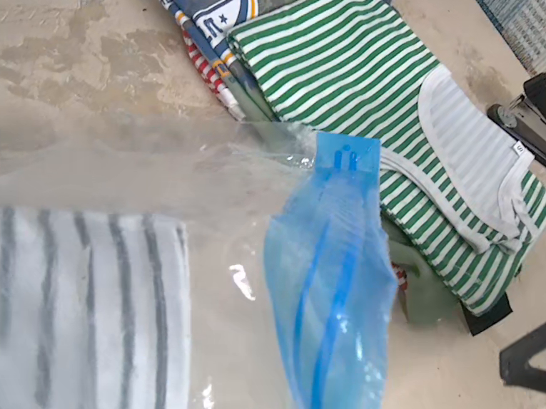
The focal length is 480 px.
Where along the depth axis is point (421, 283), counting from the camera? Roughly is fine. 33 cm
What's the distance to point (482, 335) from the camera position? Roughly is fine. 36 cm
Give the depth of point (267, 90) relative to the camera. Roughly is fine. 36 cm
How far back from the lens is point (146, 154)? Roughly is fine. 33 cm
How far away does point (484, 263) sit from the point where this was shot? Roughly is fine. 34 cm
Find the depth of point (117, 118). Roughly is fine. 34 cm
